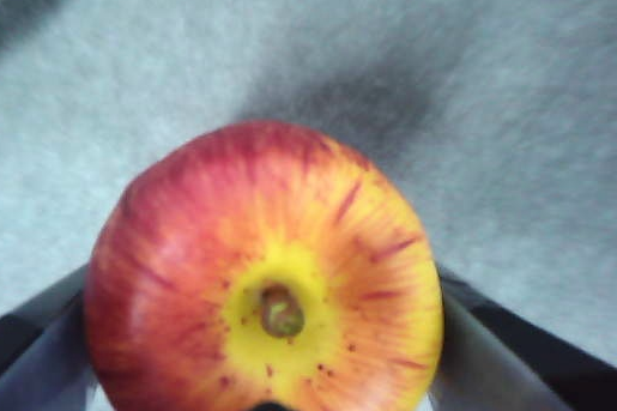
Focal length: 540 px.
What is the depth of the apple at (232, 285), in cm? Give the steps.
Physical size ~ 6.1 cm
Opposite edges: (86, 285), (439, 285)
Apparent size = 439 - 86 = 353 px
Distance from the camera = focal length * physical size / apparent size = 540 * 6.1 / 353 = 9.3 cm
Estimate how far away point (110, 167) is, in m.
0.164
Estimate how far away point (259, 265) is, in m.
0.087
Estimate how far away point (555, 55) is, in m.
0.143
